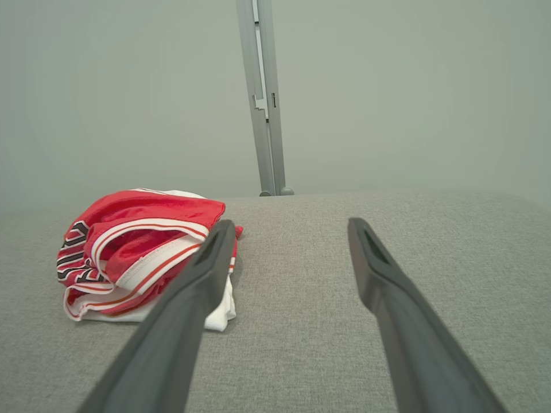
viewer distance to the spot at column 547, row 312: 0.236 m
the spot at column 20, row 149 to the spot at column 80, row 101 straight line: 0.260 m
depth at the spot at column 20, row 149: 0.757 m
